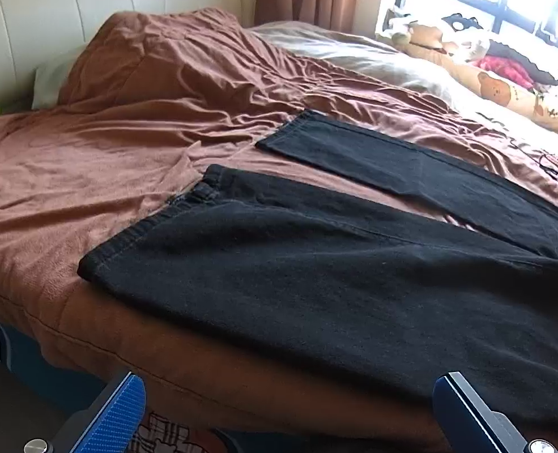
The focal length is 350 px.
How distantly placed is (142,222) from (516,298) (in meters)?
0.357

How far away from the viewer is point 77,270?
239 millimetres

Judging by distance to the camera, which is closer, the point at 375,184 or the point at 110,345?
the point at 110,345

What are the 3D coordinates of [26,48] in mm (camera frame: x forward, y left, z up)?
(540, 541, 409)

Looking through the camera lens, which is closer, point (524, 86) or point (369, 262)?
point (369, 262)

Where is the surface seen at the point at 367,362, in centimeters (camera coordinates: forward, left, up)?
(19.2, -5.3, -8.0)

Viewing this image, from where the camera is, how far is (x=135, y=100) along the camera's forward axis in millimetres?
560

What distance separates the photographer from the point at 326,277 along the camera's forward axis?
259 mm

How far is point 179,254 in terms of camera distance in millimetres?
265

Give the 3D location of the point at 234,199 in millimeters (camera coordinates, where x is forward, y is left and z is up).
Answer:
(358, 46, 28)

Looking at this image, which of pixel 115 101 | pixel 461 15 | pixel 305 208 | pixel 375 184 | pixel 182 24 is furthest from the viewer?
pixel 461 15

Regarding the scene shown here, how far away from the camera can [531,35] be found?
172.2 cm

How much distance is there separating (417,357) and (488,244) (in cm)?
22.0

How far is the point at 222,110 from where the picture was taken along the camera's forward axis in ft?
2.055

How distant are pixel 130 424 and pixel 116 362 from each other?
0.133 metres

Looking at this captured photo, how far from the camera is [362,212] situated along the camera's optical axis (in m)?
0.363

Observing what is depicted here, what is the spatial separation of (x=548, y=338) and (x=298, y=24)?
1.515 metres

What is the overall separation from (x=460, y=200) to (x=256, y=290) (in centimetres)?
35.3

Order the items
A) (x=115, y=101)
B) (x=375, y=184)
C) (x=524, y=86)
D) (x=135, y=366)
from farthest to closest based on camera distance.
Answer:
(x=524, y=86), (x=115, y=101), (x=375, y=184), (x=135, y=366)

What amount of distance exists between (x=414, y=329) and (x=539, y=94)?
74.56 inches

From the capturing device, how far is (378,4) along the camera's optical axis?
1.442 metres

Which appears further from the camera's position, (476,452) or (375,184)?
(375,184)

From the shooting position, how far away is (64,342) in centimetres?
20.8
